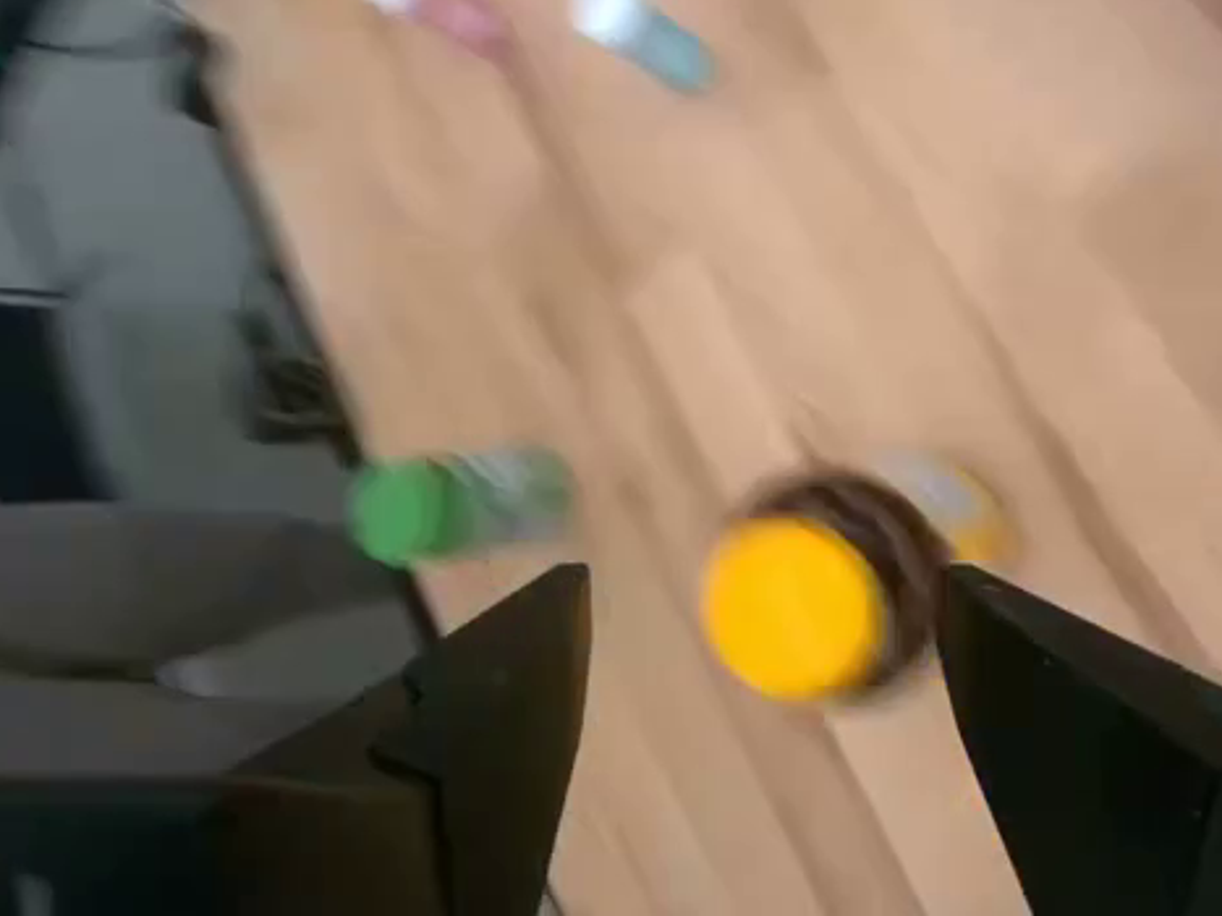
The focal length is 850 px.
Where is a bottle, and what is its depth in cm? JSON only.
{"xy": [446, 506], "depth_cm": 35.9}
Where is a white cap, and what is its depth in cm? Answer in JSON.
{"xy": [626, 11], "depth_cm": 32.6}
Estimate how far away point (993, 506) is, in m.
0.320
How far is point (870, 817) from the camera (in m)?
0.360
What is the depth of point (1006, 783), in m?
0.088
